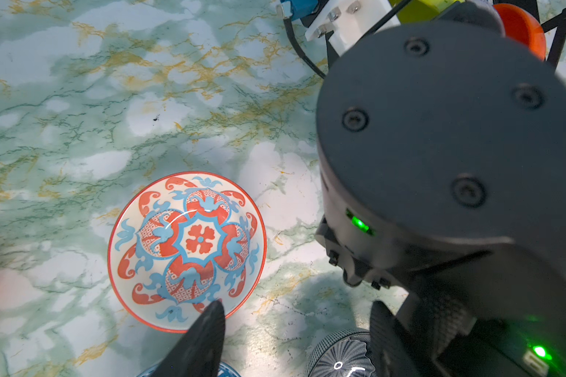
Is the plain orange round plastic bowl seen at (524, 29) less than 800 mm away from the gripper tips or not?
yes

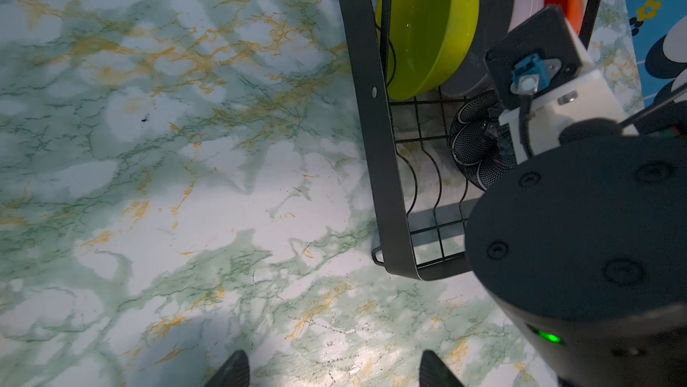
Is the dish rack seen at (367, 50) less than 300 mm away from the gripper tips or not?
yes

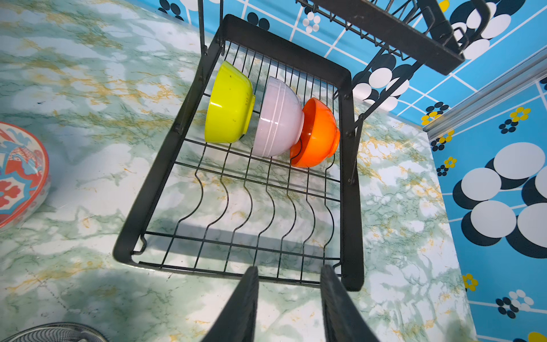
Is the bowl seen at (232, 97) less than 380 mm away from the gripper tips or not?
yes

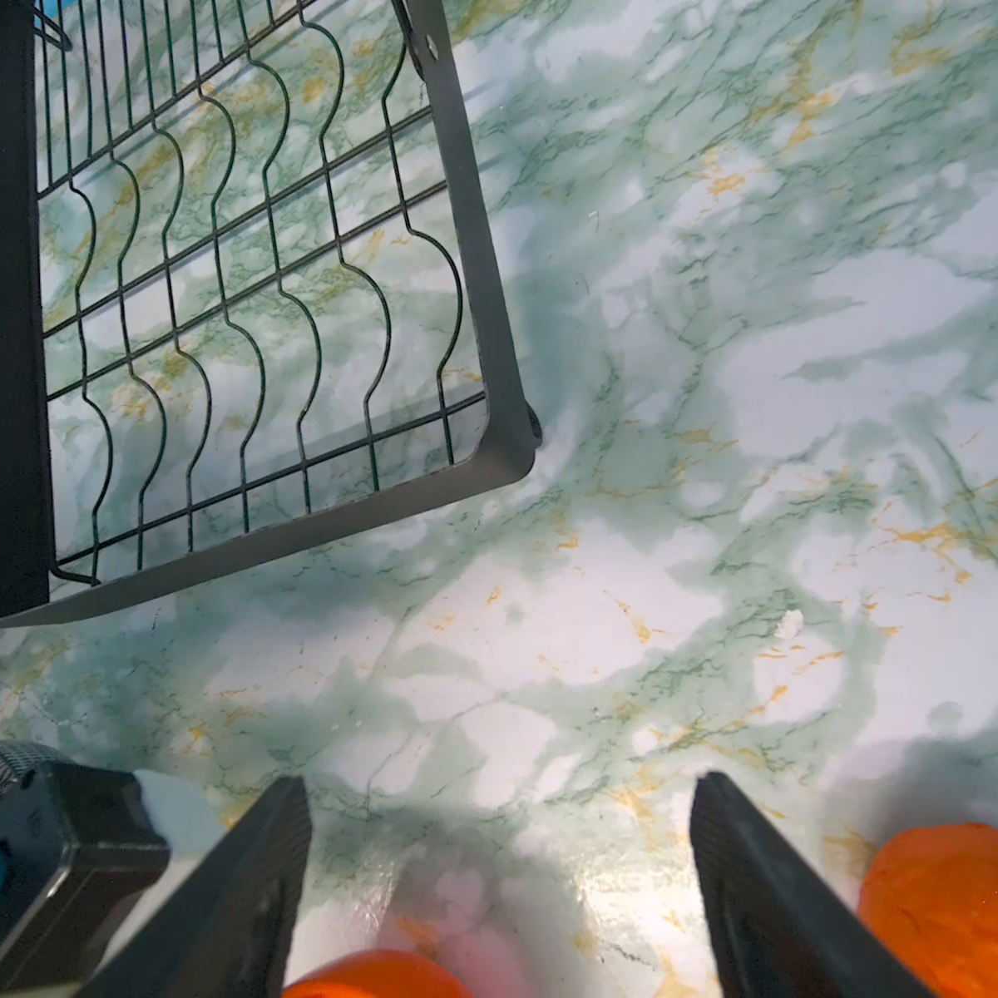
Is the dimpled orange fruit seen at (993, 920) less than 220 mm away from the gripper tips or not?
yes

